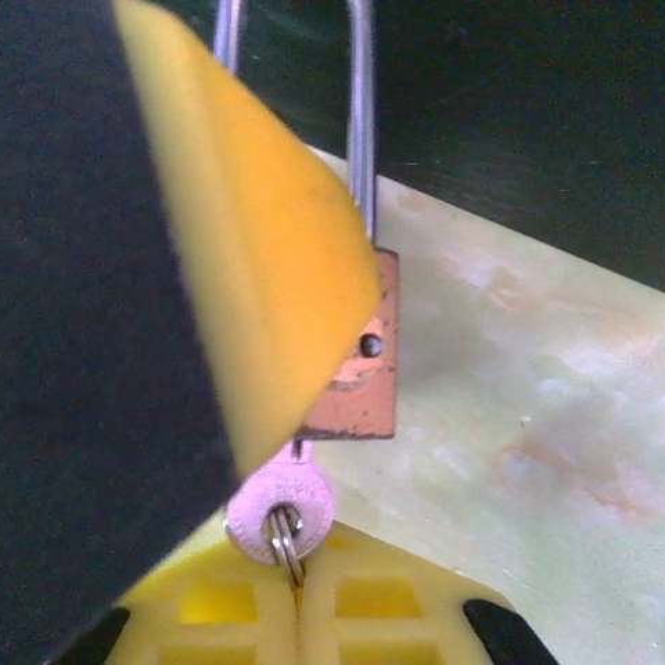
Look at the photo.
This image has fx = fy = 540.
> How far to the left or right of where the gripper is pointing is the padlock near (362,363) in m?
0.008 m right
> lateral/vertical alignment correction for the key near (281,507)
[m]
0.002 m left; 0.019 m up
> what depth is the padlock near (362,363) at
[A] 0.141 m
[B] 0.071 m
B
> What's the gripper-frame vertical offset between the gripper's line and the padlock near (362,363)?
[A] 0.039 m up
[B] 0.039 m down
A
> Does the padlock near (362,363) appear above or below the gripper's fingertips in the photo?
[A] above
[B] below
A
